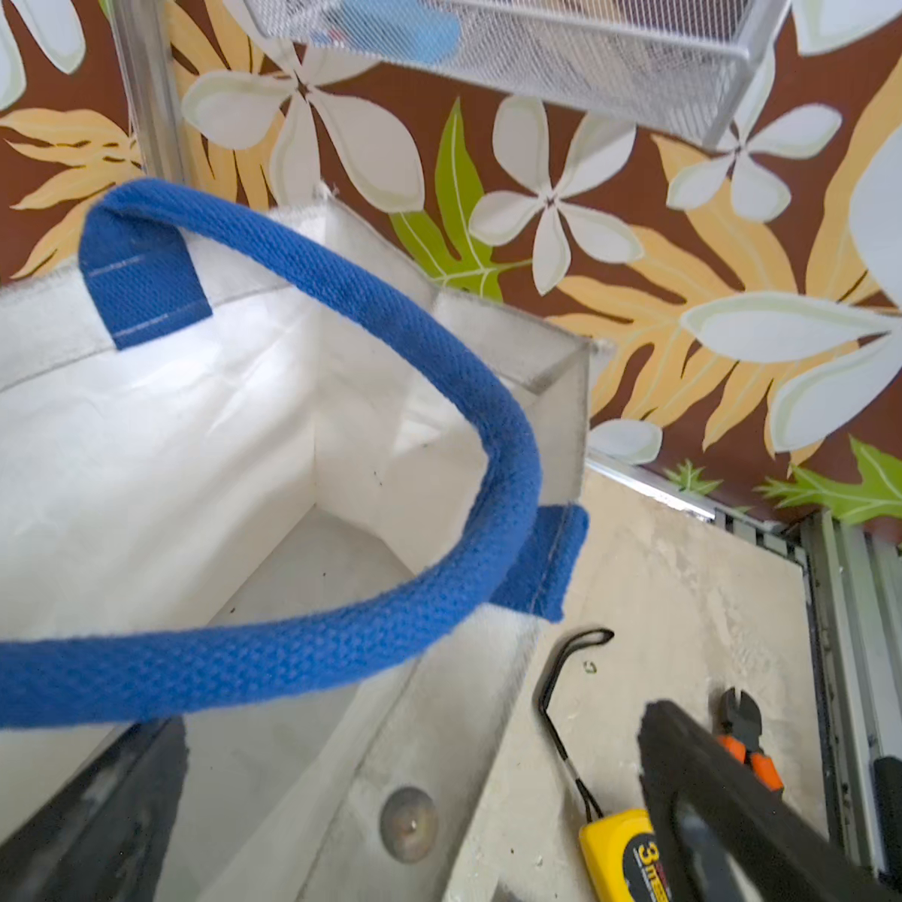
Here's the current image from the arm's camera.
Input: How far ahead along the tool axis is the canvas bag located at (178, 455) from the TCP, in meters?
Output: 0.146 m
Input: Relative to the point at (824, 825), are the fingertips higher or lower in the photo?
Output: higher
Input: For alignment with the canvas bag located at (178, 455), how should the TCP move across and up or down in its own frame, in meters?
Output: left by 0.109 m / down by 0.022 m
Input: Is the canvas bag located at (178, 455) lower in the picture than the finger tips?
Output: no
